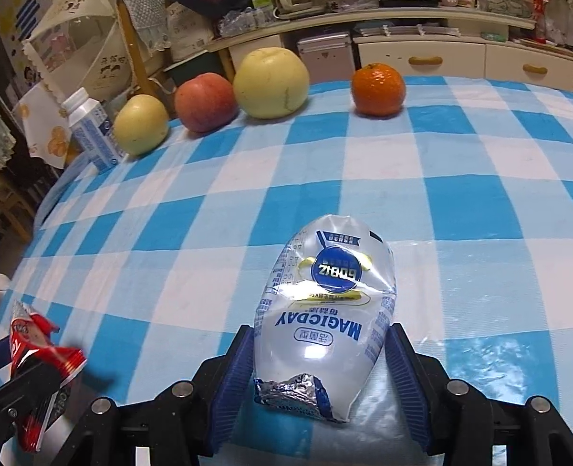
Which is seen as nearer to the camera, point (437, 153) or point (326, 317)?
point (326, 317)

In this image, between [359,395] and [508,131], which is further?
[508,131]

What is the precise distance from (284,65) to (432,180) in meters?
0.181

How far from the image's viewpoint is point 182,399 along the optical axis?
6.9 cm

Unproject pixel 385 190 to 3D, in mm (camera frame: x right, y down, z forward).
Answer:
(63, -28, 182)

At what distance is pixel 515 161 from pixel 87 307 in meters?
0.356

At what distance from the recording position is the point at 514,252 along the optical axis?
4.89 inches

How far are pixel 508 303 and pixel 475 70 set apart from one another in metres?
1.304

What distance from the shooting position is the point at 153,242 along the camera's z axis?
22.0 centimetres

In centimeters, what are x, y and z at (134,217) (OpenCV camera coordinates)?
(-14.7, -1.7, 25.7)

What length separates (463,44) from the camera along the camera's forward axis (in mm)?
865

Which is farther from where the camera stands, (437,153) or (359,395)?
(437,153)

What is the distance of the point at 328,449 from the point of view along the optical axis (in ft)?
0.314

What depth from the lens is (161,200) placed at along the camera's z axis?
25.8 centimetres

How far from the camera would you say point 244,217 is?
204 millimetres

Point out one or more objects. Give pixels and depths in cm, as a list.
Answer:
- cluttered sideboard (464, 57): 90.5 cm
- white MAGICDAY packet (326, 295): 11.9 cm

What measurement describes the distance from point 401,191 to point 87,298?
26.0 centimetres

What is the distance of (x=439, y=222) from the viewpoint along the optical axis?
0.153 metres
